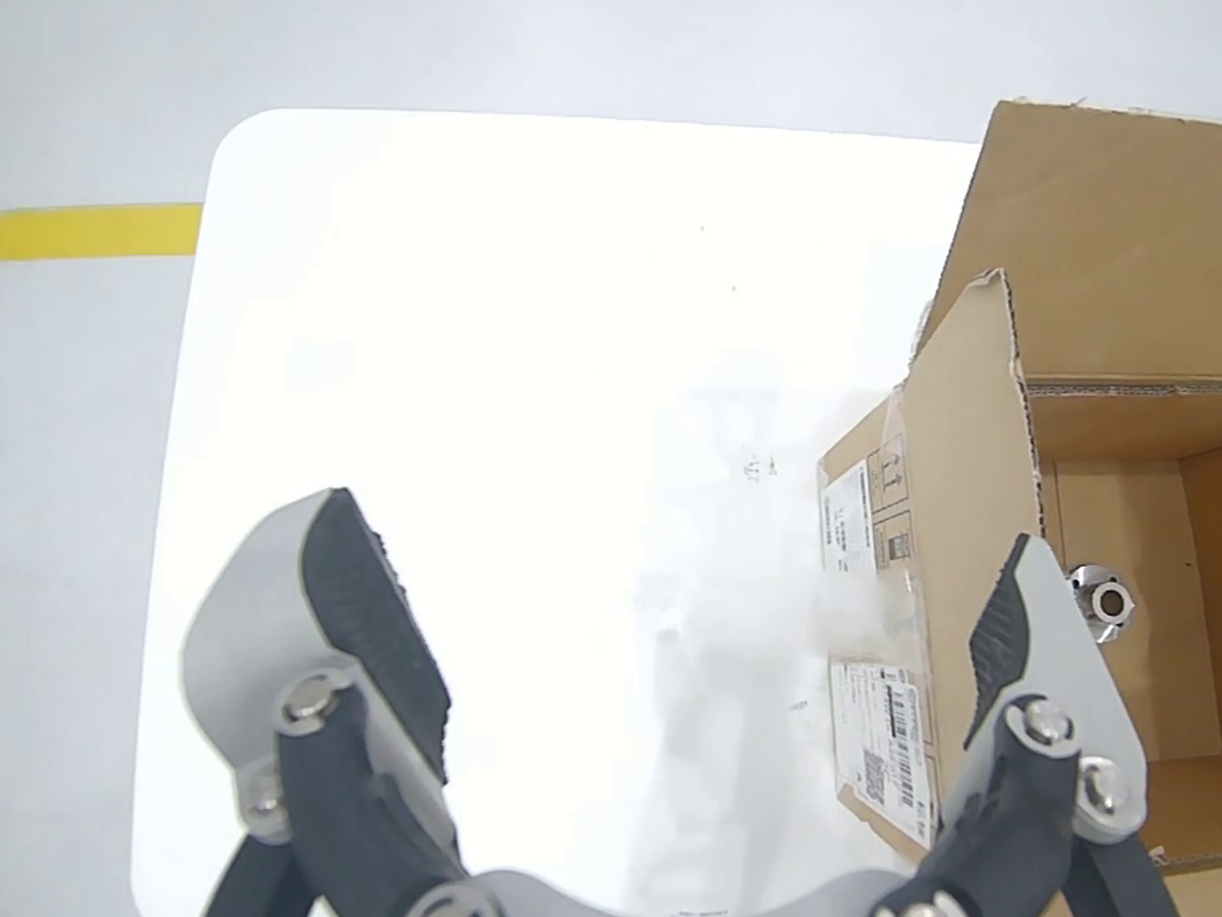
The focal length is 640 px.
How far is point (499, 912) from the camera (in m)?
0.061
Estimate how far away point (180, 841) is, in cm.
38.4
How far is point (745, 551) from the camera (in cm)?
45.1
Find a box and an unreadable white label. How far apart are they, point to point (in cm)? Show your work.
Box: pixel (1172, 339), depth ≈ 28.9 cm
Unreadable white label: pixel (874, 700), depth ≈ 33.9 cm
Offset in the image plane ≈ 22.1 cm
Depth offset = 33.9 - 28.9 = 5.0 cm
Distance = √(offset in the image plane² + depth offset²) = √(22.1² + 5.0²) = 22.7 cm
